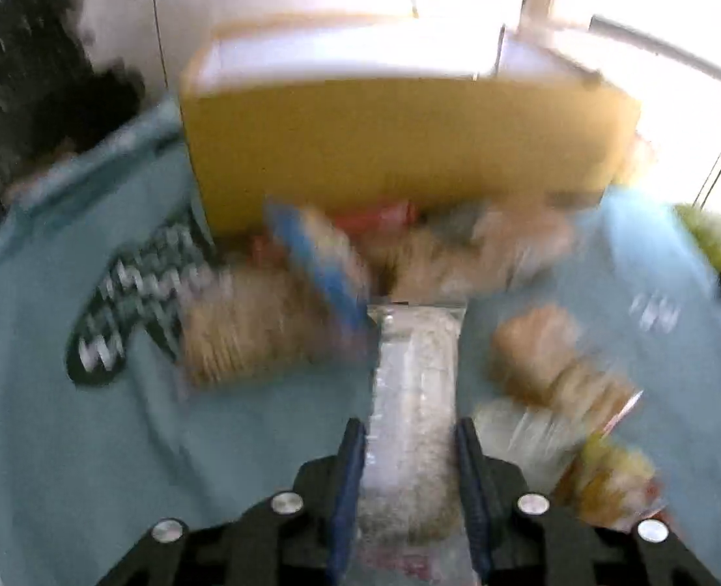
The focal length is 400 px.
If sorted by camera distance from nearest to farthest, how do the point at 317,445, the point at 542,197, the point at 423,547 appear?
1. the point at 423,547
2. the point at 317,445
3. the point at 542,197

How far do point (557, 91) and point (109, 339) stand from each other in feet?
1.09

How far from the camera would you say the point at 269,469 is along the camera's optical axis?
17.3cm

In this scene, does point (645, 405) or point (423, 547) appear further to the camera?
point (645, 405)

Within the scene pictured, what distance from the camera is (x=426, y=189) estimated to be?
26.2 cm

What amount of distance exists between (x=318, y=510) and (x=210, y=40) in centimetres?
37.4

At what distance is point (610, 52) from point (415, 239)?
600 mm

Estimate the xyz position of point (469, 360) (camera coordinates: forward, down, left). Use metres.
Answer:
(0.214, 0.037, -0.060)

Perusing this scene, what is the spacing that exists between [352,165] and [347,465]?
18.9 centimetres

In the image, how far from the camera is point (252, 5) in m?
0.37

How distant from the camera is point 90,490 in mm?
158

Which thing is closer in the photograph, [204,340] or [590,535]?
[590,535]

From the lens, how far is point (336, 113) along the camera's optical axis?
0.21 metres

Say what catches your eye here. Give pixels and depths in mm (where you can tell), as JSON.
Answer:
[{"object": "clear-wrapped bar", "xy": [411, 426]}, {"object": "cracker pack", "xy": [251, 330], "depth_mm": 197}, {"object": "bread pack", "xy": [558, 362], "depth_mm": 179}, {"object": "cloth", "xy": [49, 465]}]

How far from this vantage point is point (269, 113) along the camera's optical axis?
199 millimetres

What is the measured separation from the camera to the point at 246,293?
209mm

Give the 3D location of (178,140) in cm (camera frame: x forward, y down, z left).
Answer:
(36.9, -16.2, 19.4)

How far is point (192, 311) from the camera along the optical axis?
0.666ft
